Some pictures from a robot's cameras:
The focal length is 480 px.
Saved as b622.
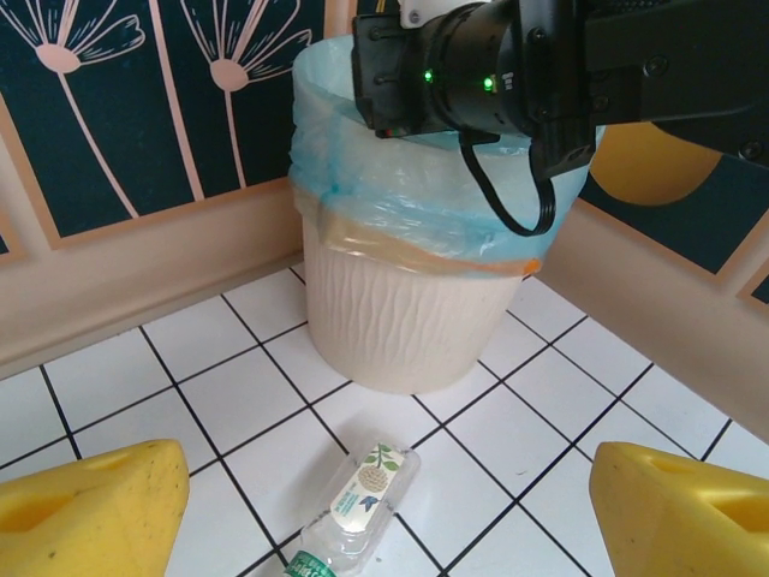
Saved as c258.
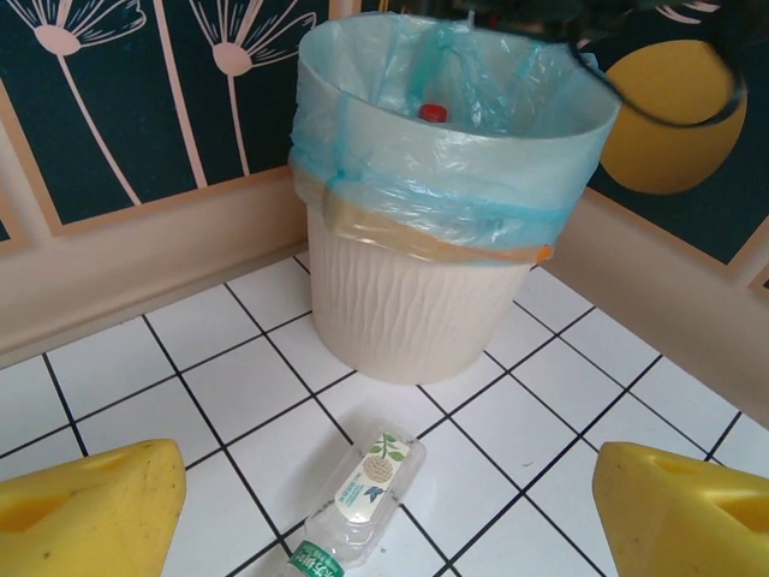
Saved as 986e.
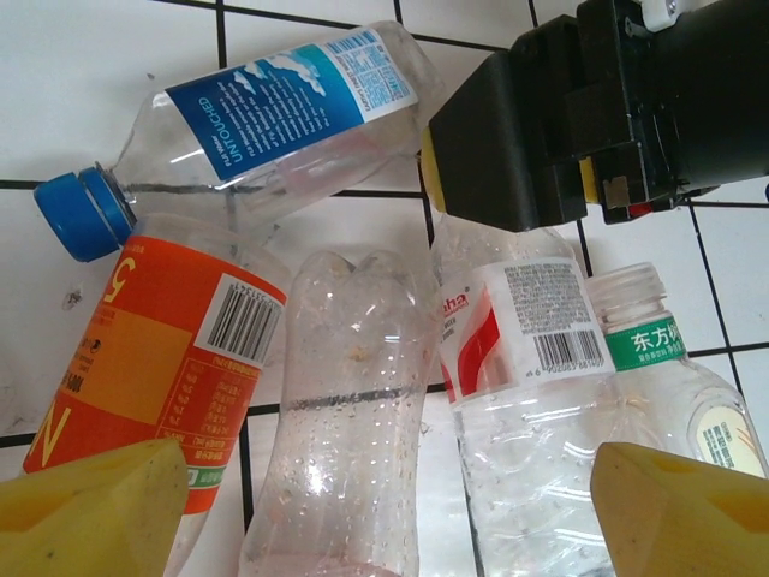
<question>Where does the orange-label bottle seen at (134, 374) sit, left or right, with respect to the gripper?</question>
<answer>left</answer>
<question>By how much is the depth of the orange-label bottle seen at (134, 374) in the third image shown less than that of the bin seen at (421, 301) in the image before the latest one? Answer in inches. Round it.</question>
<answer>11 in</answer>
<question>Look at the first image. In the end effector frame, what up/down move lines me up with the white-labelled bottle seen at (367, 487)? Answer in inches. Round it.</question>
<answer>down by 9 in</answer>
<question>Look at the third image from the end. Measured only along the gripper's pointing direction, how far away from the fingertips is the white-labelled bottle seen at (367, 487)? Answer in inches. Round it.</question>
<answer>around 8 in</answer>
